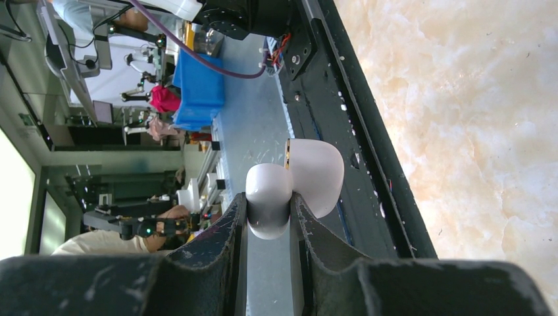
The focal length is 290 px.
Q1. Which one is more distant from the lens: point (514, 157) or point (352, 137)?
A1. Point (352, 137)

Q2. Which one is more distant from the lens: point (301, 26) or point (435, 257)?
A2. Point (301, 26)

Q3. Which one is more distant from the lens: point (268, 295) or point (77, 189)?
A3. Point (77, 189)

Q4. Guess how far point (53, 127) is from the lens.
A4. Approx. 161.9 inches

